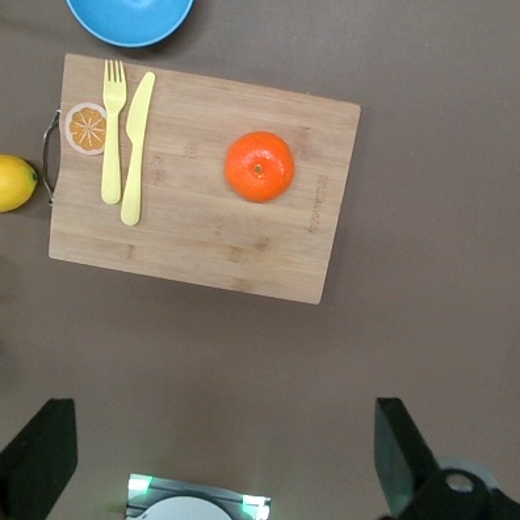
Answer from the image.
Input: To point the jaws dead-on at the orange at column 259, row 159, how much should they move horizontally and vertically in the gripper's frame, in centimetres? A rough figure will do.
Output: Go 1 cm right and 9 cm up.
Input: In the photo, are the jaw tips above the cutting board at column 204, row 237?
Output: No.
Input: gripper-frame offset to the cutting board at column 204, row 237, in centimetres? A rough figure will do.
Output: About 5 cm left, 0 cm up and 43 cm forward.
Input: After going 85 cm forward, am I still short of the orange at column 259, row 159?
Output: No
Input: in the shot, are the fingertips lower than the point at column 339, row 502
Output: No.
